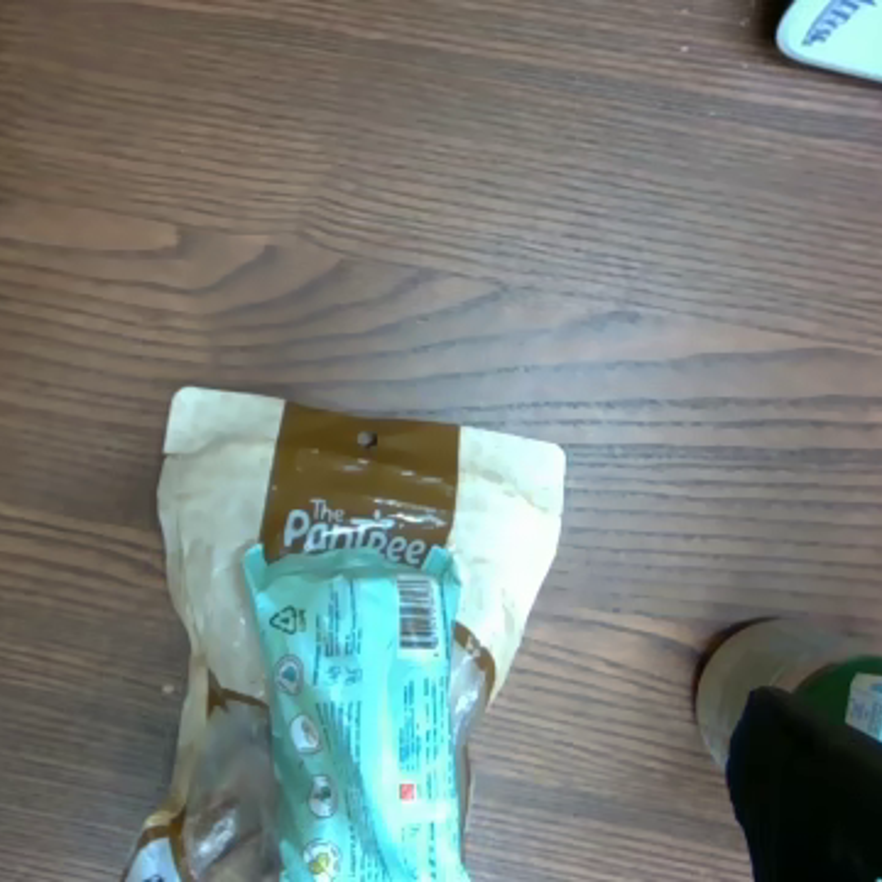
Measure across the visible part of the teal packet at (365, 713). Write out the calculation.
Physical size ≈ 6.0 cm
Edges: (269, 716), (448, 711)
Apparent size = √((448 − 269)² + (716 − 711)²) = 179 px
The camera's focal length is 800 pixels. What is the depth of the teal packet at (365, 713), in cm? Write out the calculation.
Depth = focal length × physical size ÷ apparent size = 800 × 6.0 ÷ 179 = 26.8 cm
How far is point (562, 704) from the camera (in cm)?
31.2
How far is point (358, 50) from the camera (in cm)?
31.8
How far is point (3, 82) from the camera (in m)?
0.320
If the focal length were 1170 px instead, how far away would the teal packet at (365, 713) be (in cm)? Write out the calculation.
Depth = focal length × physical size ÷ apparent size = 1170 × 6.0 ÷ 179 = 39.2 cm
